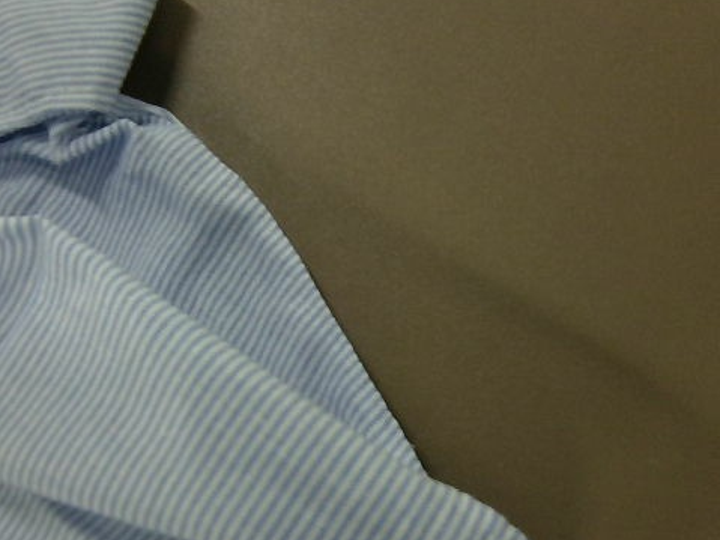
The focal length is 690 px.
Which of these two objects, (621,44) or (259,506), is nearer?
(259,506)

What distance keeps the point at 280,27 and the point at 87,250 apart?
0.268 feet

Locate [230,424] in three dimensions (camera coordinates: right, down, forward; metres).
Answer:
(-0.029, 0.035, 0.154)

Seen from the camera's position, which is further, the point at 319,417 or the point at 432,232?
the point at 432,232

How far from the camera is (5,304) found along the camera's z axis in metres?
0.180

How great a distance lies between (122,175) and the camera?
193 millimetres

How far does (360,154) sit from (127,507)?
0.348 feet

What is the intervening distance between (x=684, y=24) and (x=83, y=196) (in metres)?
0.167

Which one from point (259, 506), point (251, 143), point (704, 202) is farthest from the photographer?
point (251, 143)

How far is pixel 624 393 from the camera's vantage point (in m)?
0.167

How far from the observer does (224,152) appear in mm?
194

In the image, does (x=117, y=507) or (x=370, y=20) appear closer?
(x=117, y=507)

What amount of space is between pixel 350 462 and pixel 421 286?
0.052 metres

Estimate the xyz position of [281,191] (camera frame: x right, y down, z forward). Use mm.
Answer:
(-21, -21, 189)

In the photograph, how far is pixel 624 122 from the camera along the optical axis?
179mm

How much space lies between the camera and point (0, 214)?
0.197 m

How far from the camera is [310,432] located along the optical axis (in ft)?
0.495

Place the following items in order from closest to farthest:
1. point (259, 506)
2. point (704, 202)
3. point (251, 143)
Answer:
point (259, 506) < point (704, 202) < point (251, 143)

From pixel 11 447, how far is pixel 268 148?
4.02 inches

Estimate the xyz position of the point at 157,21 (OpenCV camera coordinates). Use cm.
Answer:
(-6.0, -7.3, 20.6)

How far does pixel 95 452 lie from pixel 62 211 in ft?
0.239

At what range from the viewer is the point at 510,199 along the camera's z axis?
18.0 cm

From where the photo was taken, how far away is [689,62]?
180 mm
